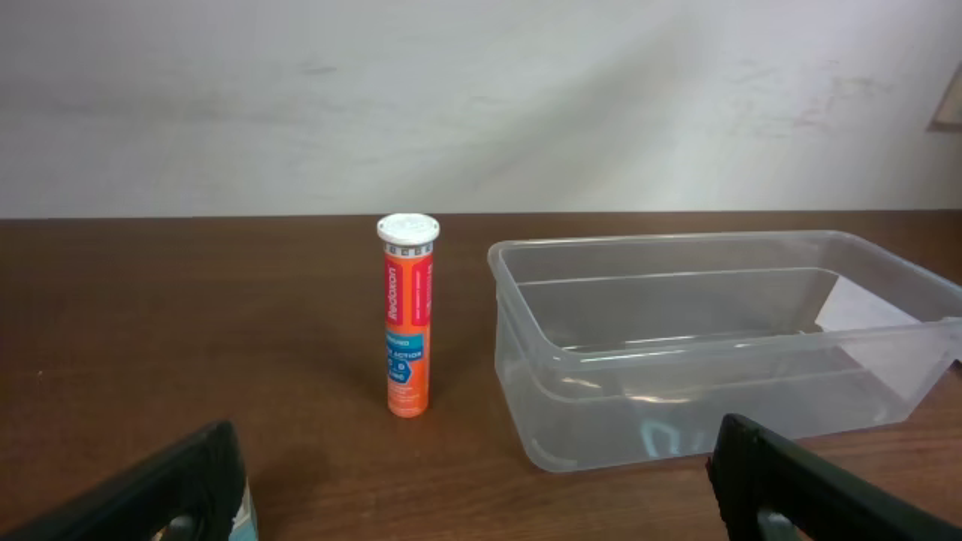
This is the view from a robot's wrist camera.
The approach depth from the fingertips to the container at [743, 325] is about 11.6 inches.
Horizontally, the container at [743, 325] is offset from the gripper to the right.
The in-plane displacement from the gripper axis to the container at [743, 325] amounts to 9.1 inches right and 6.3 inches down.
